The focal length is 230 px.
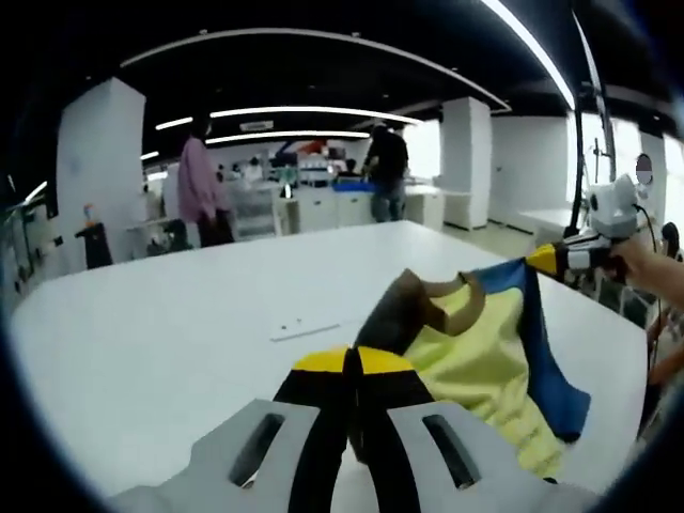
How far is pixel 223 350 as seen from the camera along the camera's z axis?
12.01 inches

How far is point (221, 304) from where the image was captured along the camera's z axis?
1.412ft

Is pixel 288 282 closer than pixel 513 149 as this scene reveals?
Yes

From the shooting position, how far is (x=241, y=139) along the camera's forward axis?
4906mm

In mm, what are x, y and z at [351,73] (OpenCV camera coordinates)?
(-12, -2986, 2953)

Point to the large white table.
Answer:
(160, 331)

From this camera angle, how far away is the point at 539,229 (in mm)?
1582

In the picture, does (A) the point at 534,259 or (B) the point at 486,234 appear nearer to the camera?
(A) the point at 534,259

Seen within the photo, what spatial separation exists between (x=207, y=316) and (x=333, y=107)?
206.20 inches

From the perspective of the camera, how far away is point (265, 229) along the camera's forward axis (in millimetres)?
2041

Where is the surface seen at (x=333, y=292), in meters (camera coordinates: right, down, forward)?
(-0.040, 0.093, 0.499)

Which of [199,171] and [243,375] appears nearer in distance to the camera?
[243,375]

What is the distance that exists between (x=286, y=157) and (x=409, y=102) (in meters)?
3.355

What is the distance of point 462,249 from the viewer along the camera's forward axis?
729 mm

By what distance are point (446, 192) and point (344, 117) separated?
392.1cm

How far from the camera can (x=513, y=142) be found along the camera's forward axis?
339.7 cm

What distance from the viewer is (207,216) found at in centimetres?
131.8

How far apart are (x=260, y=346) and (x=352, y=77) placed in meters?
4.244
